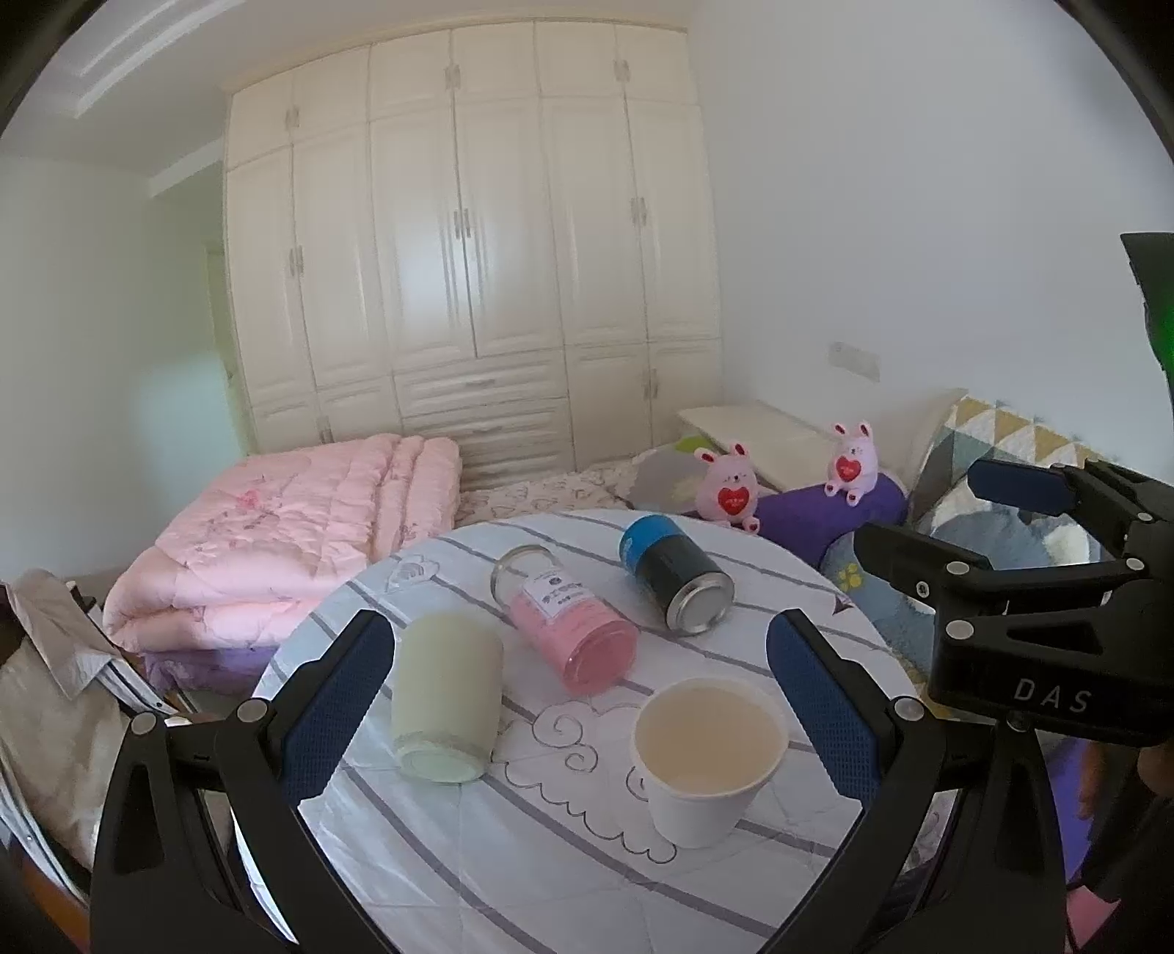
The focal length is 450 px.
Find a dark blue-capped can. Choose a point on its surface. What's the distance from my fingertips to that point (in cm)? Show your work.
Where the fingertips would meet: at (576, 601), depth ~ 13.1 cm
Dark blue-capped can: at (676, 580), depth ~ 34.5 cm
Forward = object depth - fingertip depth = 34.5 - 13.1 = 21.4 cm
Right of the fingertips ~ 7.8 cm
Down from the fingertips ~ 4.2 cm
Distance = sqrt(forward**2 + right**2 + down**2) = sqrt(21.4**2 + 7.8**2 + 4.2**2) = 23.2 cm
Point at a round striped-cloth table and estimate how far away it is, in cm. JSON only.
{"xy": [514, 845], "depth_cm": 19.7}
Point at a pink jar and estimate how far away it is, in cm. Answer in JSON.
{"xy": [566, 624], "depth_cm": 30.2}
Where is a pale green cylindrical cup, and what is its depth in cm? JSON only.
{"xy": [446, 698], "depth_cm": 24.3}
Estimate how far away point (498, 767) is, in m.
0.251
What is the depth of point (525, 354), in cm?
195.7
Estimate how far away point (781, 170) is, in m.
1.258
